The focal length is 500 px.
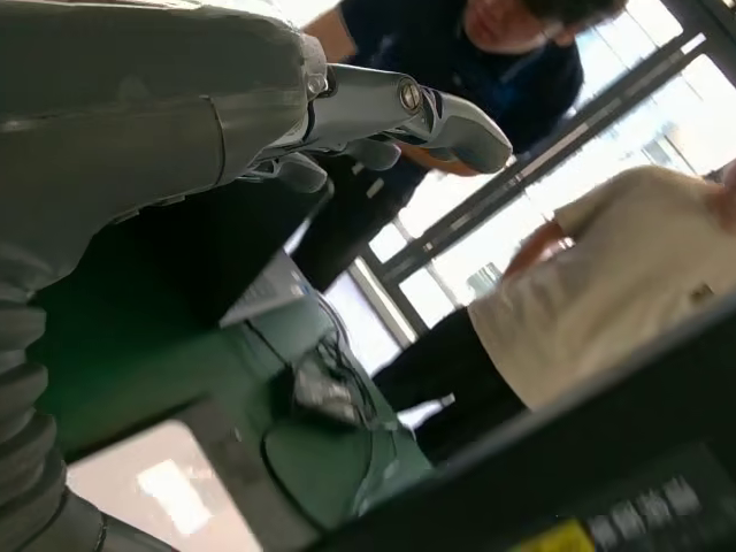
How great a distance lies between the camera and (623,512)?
0.875 ft

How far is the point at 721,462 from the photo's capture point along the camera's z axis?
247 mm

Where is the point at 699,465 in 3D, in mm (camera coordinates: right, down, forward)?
(175, 100, 252)

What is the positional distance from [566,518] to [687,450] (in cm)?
7.7

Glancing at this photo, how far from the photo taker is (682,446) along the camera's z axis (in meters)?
0.25

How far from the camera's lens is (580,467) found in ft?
0.90

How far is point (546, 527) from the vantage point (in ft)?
0.93

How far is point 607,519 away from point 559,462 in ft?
0.13

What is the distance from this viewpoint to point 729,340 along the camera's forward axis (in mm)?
245

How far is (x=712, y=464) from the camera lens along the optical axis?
249 millimetres

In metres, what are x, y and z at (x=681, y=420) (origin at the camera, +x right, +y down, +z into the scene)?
(0.166, 0.077, 0.254)

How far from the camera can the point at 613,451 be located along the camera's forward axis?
26.8 cm

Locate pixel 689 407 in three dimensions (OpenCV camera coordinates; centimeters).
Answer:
(17.0, 6.9, 25.3)

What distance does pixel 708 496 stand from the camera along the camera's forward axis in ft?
0.82
